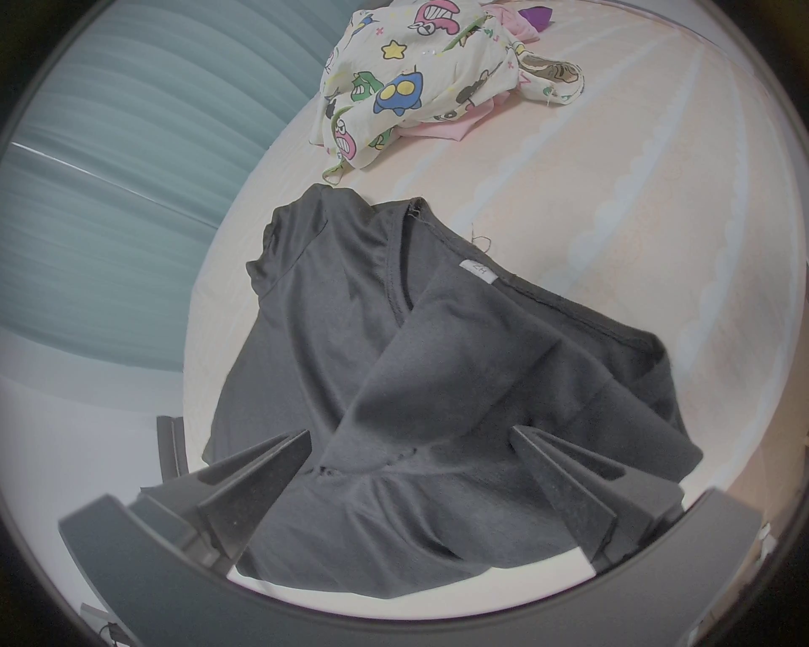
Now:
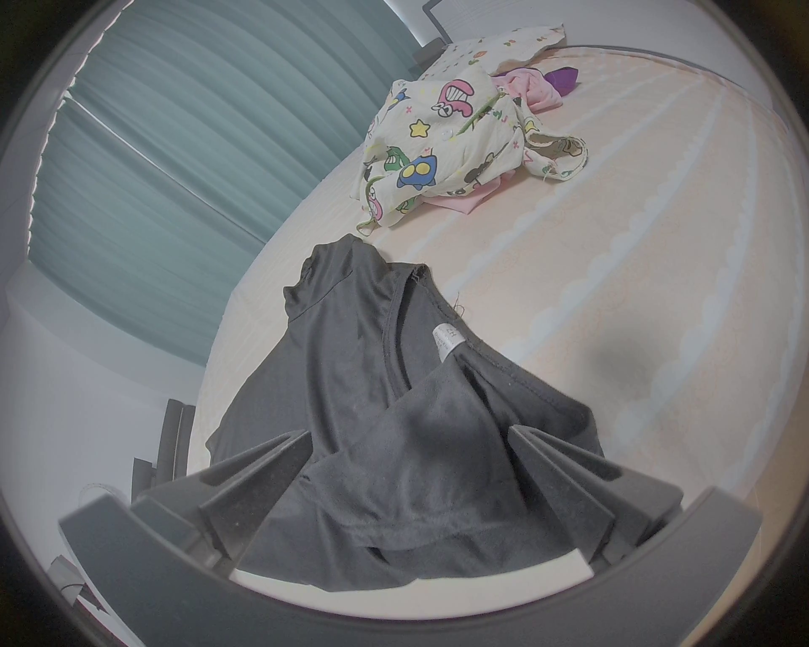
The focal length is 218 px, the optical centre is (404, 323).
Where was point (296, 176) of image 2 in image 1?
[240, 150]
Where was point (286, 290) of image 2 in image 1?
[249, 265]
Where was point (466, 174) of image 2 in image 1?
[459, 92]
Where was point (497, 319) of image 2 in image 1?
[528, 249]
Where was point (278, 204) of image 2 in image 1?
[225, 183]
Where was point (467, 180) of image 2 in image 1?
[459, 99]
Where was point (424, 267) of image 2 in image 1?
[420, 200]
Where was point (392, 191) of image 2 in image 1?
[367, 118]
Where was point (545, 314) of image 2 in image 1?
[583, 238]
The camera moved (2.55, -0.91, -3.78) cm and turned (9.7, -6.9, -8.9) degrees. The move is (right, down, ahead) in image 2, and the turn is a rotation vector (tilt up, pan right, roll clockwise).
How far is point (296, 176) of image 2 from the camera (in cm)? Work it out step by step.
Match in image 1: (240, 150)
Lens distortion: too large to triangulate
Estimated depth ~ 115.2 cm
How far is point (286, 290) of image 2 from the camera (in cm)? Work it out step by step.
Match in image 1: (249, 265)
Lens distortion: too large to triangulate
Estimated depth ~ 35.4 cm
